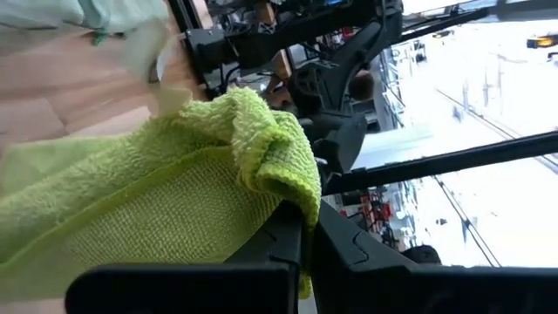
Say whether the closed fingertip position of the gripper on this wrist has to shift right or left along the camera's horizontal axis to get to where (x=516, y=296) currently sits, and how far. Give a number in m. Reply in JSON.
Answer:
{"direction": "right", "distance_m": 0.020}

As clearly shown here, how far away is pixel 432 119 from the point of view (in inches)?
173.48

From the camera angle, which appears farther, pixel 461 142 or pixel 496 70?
pixel 461 142

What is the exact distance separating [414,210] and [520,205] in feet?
4.807

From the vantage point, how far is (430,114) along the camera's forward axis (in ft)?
14.458

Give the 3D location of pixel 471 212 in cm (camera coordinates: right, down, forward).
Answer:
(269.4, 74.9, 396.2)

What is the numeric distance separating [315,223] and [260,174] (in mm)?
24

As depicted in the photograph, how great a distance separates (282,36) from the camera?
23.37 inches

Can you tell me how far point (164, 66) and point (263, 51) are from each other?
0.677ft

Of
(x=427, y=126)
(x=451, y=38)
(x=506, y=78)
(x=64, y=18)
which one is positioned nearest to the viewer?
(x=64, y=18)

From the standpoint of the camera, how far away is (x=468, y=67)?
3.721 meters

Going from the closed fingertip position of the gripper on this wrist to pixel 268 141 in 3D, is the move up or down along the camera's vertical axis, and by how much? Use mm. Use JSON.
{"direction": "up", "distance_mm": 25}

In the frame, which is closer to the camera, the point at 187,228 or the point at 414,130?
the point at 187,228

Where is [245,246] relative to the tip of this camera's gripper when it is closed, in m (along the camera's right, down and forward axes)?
(-0.018, 0.001, -0.044)

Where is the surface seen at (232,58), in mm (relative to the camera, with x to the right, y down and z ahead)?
(-105, -219, 608)

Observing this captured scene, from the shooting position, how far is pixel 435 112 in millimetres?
4347

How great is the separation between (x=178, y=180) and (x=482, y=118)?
454.1 centimetres

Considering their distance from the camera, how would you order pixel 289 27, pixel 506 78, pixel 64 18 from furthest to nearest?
1. pixel 506 78
2. pixel 289 27
3. pixel 64 18

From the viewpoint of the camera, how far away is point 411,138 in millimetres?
4541

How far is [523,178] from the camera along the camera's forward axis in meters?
3.020

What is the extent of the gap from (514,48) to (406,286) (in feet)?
13.254

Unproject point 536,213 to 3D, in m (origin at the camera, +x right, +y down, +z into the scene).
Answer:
(2.692, 0.566, 2.942)

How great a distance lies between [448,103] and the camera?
4192 millimetres

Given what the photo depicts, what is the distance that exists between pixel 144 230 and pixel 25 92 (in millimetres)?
282

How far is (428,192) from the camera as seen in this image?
14.233ft

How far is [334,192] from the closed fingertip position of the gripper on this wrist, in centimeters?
58.4

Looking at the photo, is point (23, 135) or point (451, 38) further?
point (451, 38)
